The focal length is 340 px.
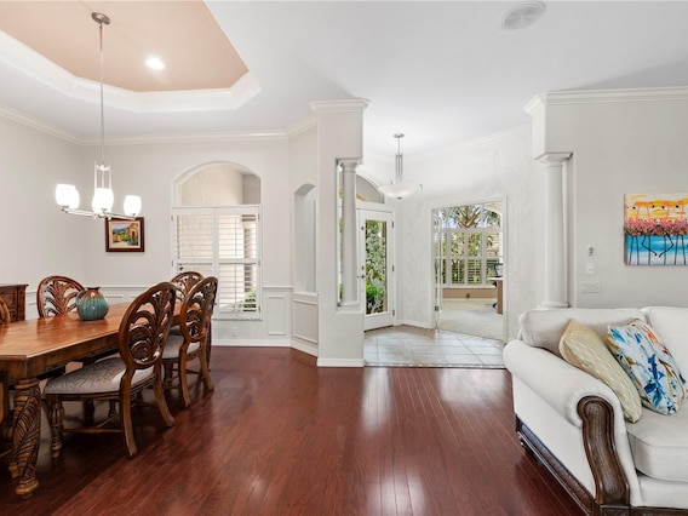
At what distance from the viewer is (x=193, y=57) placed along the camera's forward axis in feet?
10.8

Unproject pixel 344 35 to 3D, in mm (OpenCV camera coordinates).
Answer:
(5, -1723, 2666)

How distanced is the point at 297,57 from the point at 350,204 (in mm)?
1610

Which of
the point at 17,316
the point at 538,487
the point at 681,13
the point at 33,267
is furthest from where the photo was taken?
the point at 33,267

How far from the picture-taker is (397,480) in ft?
6.38

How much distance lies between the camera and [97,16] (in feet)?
8.81

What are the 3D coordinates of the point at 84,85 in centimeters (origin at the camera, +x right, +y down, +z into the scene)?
(-280, -186, 373)

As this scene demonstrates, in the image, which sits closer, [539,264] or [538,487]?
[538,487]

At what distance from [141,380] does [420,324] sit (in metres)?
4.58

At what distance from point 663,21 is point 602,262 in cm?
210

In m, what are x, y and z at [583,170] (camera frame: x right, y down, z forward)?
(2.49, -0.91, 3.56)

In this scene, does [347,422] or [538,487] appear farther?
[347,422]

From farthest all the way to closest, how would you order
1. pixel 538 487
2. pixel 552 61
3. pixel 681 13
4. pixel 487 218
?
pixel 487 218
pixel 552 61
pixel 681 13
pixel 538 487

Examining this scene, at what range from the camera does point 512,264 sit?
4807mm

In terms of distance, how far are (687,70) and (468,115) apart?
1.97m

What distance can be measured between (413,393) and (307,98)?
3246 millimetres

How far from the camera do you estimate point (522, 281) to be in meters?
4.68

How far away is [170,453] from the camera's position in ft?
7.27

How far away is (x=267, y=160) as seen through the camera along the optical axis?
4852 millimetres

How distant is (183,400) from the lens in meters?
2.90

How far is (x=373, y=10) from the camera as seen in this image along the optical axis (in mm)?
2386

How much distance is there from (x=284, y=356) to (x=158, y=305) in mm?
2296
